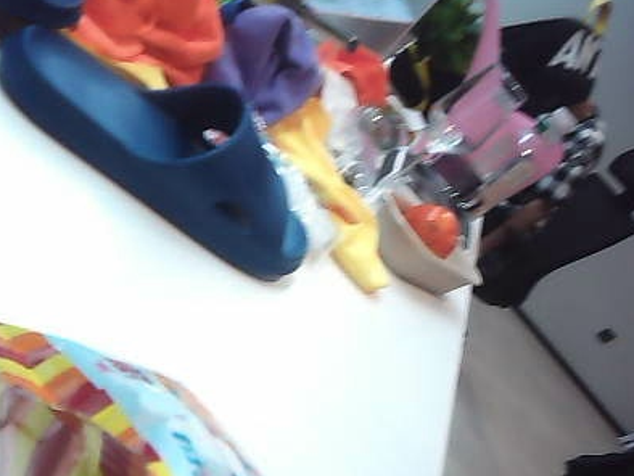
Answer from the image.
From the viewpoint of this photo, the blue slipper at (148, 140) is 0.518 meters away.
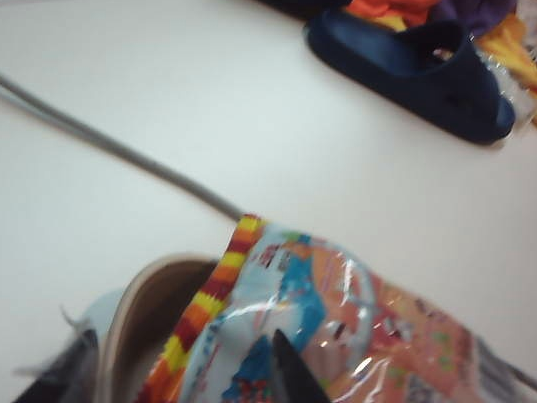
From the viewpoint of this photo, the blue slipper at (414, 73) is 0.526 meters away.
